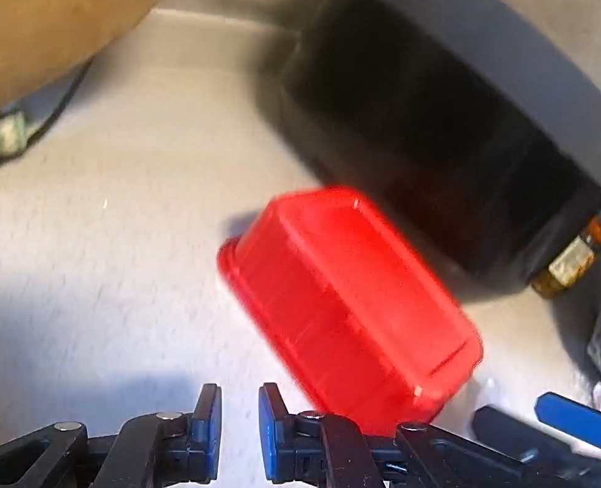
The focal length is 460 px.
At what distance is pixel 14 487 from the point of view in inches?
2.26

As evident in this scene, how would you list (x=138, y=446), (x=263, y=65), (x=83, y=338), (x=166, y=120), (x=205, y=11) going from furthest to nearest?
(x=263, y=65) → (x=205, y=11) → (x=166, y=120) → (x=83, y=338) → (x=138, y=446)

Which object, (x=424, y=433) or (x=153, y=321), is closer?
(x=424, y=433)

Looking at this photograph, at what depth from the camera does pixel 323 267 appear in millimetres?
242

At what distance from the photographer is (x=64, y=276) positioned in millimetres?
230

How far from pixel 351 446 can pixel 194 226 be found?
24.1cm

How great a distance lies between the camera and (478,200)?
0.325m

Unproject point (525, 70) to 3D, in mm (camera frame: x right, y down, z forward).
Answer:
(153, -117, 268)

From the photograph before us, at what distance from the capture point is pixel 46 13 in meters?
0.219

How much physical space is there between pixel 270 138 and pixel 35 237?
256mm

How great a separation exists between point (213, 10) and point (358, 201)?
30.4cm

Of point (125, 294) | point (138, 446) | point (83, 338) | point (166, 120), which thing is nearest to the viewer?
point (138, 446)

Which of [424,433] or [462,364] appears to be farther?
[462,364]

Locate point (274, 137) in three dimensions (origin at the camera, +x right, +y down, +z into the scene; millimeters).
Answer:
(-24, -103, 439)

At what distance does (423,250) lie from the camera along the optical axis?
0.362m

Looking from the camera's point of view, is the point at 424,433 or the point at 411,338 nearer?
the point at 424,433

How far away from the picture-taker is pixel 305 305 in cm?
24.7

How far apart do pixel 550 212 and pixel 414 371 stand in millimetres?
187

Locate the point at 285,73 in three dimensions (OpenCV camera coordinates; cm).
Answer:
(-1.1, -16.6, 42.8)

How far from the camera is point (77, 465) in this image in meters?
0.074

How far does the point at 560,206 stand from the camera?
12.32 inches

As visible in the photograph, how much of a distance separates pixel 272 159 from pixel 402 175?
0.122m

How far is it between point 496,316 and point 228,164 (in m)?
0.292
